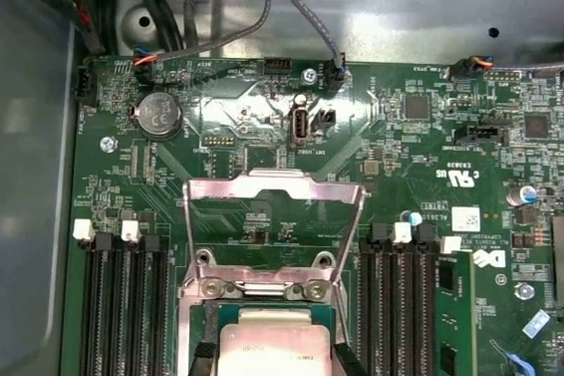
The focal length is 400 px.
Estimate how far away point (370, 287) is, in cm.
17.8
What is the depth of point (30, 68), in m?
0.152
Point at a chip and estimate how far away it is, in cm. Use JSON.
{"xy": [536, 123], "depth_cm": 18.8}
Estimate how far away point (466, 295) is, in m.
0.151
